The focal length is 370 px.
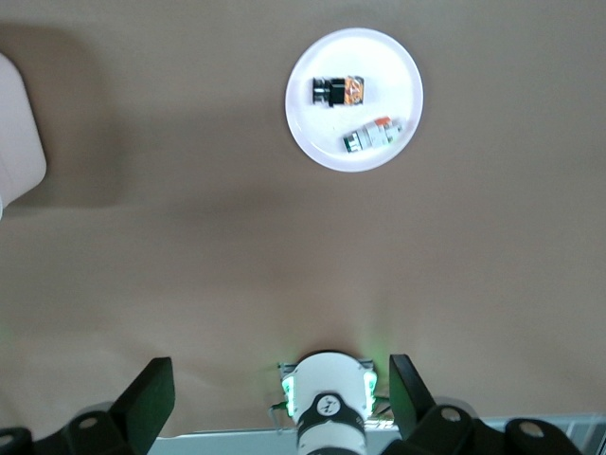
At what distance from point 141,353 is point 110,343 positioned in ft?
0.205

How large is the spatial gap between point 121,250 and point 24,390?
0.455 m

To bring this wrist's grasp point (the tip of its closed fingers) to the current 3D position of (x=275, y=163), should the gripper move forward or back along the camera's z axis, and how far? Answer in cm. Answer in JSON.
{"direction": "forward", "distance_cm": 38.6}

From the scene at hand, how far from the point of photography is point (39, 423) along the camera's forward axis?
32.73 inches

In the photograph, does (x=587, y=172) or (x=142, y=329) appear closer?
(x=587, y=172)

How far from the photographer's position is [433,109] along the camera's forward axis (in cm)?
51.1

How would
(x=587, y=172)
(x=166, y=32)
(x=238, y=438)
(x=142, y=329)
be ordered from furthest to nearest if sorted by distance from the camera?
(x=238, y=438)
(x=142, y=329)
(x=587, y=172)
(x=166, y=32)

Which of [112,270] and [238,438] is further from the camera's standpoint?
[238,438]

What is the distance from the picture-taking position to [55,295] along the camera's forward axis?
0.666 m

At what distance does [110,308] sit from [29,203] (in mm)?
226

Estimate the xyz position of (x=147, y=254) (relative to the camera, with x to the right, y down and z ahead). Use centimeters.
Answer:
(-27.0, 4.4, 62.5)

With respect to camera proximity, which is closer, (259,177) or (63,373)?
(259,177)

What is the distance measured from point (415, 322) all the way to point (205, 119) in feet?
1.655

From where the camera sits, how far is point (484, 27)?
46.5cm

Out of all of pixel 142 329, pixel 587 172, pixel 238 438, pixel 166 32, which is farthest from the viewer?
pixel 238 438

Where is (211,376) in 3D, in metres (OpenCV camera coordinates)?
(-0.193, 0.305, 0.753)

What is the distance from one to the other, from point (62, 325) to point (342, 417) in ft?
1.812

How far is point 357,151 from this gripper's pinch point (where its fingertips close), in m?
0.412

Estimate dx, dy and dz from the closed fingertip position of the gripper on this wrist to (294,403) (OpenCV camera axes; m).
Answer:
(-0.010, 0.261, 0.507)

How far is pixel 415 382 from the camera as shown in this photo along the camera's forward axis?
12.3 centimetres

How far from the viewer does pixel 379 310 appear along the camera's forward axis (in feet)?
2.198

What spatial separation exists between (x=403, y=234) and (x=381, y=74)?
250mm

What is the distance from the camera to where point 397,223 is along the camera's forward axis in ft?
1.935

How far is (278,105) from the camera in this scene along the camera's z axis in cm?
51.3

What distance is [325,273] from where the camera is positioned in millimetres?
635

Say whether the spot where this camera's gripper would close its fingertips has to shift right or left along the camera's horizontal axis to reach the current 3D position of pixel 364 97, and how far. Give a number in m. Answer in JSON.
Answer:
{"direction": "right", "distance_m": 0.092}

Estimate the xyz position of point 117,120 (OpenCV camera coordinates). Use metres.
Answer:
(-0.271, -0.156, 0.525)
